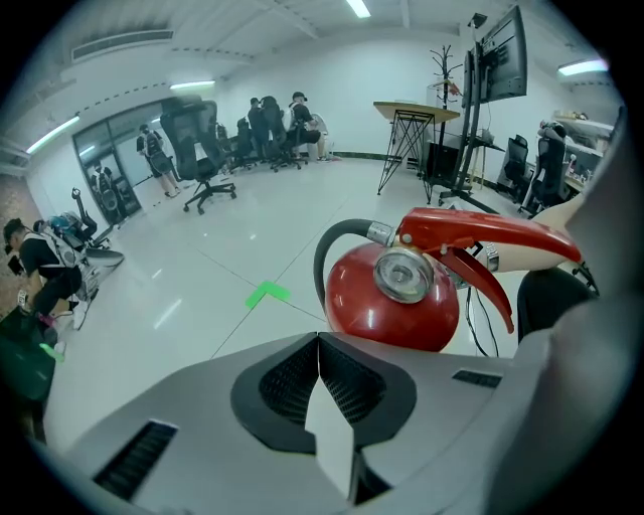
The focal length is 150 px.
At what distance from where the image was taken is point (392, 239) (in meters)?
0.10

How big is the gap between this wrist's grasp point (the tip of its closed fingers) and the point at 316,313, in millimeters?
434

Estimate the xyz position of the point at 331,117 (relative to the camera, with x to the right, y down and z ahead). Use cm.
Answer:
(29.7, -283.1, 255.2)

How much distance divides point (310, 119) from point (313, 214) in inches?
84.85

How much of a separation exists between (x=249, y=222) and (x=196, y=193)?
1.67 metres

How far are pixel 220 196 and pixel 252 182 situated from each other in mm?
500

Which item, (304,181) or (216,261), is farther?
(304,181)

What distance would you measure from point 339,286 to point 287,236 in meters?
0.78

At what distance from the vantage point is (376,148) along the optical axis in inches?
103.39

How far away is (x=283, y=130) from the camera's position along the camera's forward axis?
196.3 cm

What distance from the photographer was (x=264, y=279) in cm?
64.1

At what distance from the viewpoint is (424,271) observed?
7.5 cm

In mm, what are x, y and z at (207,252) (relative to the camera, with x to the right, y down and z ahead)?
(-674, 7, 816)

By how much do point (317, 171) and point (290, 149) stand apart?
760mm

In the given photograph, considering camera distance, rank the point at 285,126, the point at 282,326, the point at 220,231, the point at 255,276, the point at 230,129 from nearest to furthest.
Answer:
the point at 282,326, the point at 255,276, the point at 220,231, the point at 285,126, the point at 230,129

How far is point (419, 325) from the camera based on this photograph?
0.295 ft

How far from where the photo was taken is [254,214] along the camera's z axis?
1136 millimetres

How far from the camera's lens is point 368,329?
0.10 m

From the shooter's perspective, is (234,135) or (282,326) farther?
(234,135)

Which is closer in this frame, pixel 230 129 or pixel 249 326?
pixel 249 326

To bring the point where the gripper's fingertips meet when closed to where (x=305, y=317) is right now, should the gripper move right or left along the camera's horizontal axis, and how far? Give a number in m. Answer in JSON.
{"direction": "left", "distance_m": 0.050}

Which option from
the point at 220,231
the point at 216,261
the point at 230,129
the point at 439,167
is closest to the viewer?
the point at 216,261

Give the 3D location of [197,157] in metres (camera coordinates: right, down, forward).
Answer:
(-1.093, -0.865, 1.034)

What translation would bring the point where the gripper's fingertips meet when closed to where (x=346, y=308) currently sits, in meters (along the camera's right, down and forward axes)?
(0.015, -0.009, 0.003)

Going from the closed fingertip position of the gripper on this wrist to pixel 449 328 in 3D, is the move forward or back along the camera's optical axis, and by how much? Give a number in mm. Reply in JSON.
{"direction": "back", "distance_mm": 21}

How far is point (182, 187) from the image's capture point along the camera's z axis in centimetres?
259.5

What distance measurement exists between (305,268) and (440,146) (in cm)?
226.9
